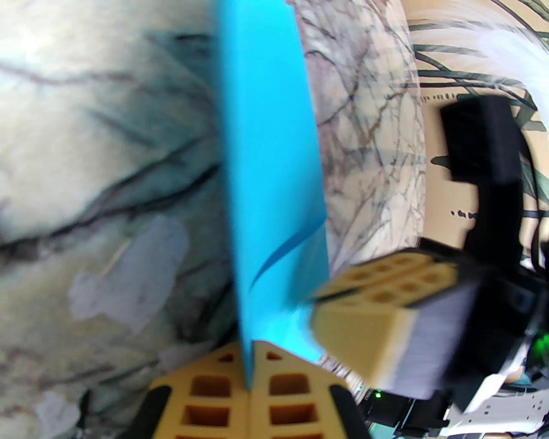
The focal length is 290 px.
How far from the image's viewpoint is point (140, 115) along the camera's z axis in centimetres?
6.2

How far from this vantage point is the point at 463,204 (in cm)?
45.0

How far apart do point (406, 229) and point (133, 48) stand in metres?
0.348

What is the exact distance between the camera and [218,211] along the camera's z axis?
0.277 feet

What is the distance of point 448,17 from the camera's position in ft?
1.124

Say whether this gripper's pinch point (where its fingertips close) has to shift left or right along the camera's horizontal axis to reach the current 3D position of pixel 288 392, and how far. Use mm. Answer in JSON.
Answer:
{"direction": "right", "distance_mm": 17}

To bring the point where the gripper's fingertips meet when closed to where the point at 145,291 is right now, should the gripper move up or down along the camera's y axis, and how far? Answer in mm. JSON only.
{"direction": "up", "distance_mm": 25}

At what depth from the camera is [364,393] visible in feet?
1.118

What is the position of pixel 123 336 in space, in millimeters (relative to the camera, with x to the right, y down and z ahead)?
(-32, 32, 63)

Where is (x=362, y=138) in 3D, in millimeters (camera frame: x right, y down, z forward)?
(73, -46, 168)

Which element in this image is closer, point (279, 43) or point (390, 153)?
point (279, 43)

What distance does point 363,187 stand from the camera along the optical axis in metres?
0.174

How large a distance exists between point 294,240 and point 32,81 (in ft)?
0.340

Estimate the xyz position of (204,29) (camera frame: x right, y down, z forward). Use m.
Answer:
(-0.013, -0.054, 0.072)

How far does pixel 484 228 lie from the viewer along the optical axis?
109mm

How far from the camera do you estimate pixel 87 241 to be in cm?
5.6

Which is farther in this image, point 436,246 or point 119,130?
point 436,246

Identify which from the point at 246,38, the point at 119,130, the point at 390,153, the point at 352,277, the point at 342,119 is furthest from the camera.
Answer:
the point at 390,153

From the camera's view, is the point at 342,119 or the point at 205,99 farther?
the point at 342,119

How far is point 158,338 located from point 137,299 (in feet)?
0.049

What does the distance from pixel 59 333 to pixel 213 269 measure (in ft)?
0.161

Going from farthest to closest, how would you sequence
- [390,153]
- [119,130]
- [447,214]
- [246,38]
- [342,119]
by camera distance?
1. [447,214]
2. [390,153]
3. [342,119]
4. [246,38]
5. [119,130]

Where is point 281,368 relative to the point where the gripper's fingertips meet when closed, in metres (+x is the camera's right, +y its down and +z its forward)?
(0.014, -0.003, -0.023)

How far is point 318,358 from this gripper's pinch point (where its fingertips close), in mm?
92

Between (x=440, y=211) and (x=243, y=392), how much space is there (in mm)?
586

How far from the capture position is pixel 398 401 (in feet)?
1.029

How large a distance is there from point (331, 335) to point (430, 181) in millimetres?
527
